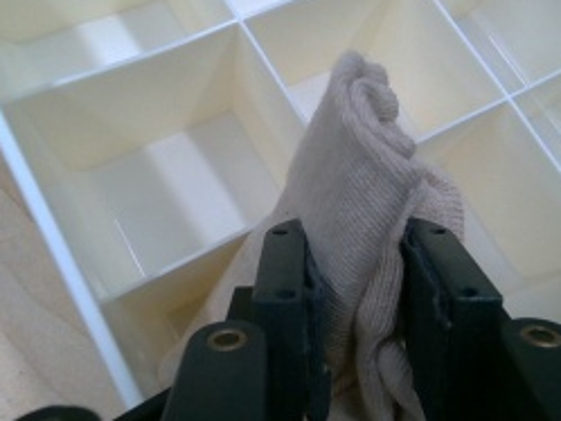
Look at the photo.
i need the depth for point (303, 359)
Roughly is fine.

73 millimetres.

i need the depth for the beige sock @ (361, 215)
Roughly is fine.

89 millimetres.

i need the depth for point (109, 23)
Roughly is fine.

195 millimetres.

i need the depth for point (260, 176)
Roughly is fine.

182 millimetres.

